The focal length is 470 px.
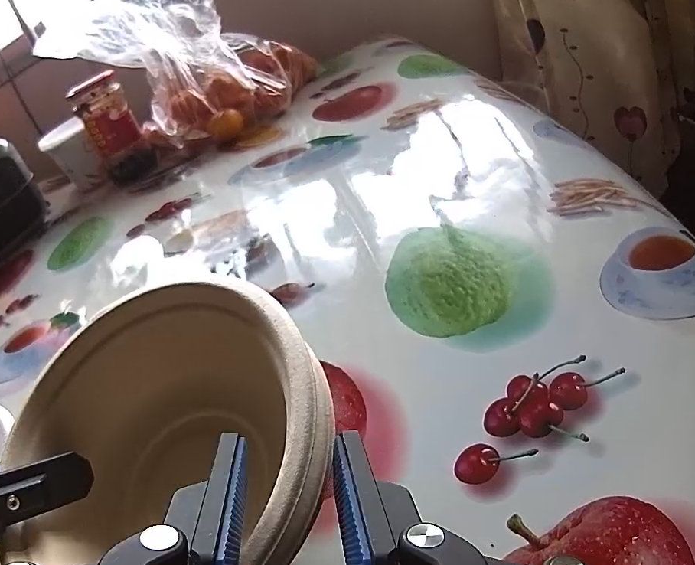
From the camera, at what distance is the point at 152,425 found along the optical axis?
17.8 cm

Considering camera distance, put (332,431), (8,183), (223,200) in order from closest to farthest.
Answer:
(332,431) < (223,200) < (8,183)

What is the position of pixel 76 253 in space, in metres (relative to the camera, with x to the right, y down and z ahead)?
(-0.269, -0.034, 0.418)

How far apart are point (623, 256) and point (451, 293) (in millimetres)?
101

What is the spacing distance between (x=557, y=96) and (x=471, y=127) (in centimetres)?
21.5

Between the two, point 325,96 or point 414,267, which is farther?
point 325,96

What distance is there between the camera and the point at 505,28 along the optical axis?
672mm

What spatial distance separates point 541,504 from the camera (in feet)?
0.510

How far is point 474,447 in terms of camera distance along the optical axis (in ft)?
0.598

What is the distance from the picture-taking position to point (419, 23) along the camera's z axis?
27.12 inches

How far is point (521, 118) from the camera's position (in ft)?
1.201

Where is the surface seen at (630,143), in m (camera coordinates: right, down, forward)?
(0.340, -0.169, 0.473)

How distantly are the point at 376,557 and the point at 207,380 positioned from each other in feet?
0.403

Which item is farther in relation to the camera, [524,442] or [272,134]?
[272,134]

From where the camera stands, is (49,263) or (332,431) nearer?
(332,431)

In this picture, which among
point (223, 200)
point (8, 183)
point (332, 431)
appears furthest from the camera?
point (8, 183)

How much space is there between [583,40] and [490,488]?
1.668 feet

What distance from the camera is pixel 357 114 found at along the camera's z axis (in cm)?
46.8

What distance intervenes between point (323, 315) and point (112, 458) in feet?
0.451

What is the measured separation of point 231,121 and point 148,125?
127 millimetres

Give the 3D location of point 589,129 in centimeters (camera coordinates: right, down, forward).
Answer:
(29.4, -18.7, 49.4)

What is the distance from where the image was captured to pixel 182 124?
20.06 inches

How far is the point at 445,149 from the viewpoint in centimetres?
36.1
